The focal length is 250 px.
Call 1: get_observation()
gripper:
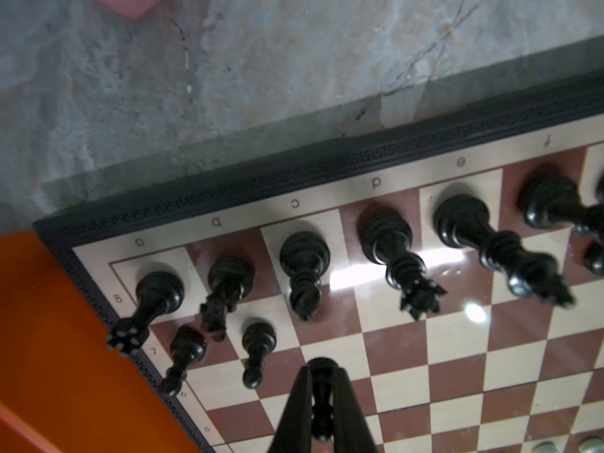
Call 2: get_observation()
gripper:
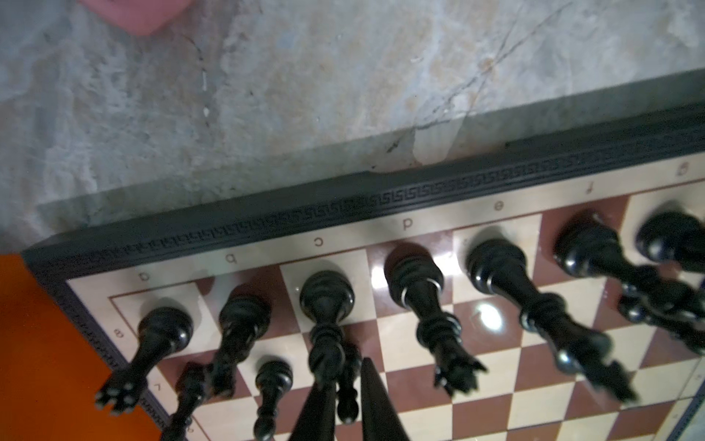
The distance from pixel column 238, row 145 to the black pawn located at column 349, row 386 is 9 centimetres.
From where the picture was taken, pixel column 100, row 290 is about 9 centimetres away.
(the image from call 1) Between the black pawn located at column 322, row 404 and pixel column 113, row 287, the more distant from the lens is pixel column 113, row 287.
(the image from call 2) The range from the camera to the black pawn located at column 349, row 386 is 9 centimetres.
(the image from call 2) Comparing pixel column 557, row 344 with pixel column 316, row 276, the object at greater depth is pixel column 316, row 276.
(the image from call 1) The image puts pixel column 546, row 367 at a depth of 13 centimetres.
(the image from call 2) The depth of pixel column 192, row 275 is 9 centimetres.
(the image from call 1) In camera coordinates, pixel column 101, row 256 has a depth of 11 centimetres.
